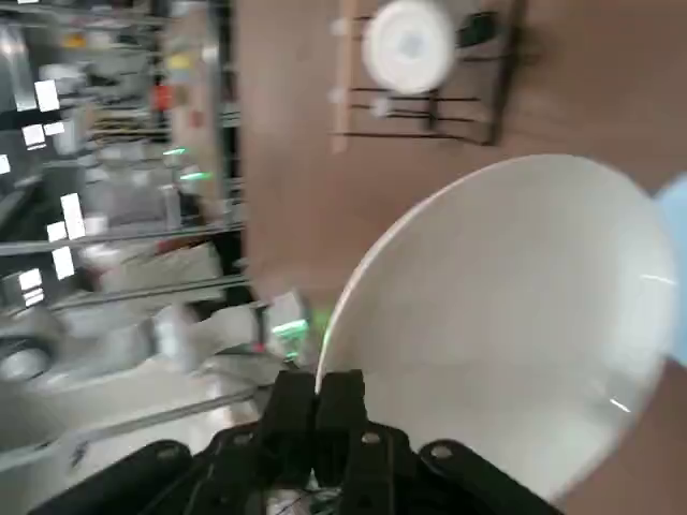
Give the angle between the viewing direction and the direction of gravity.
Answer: approximately 64°
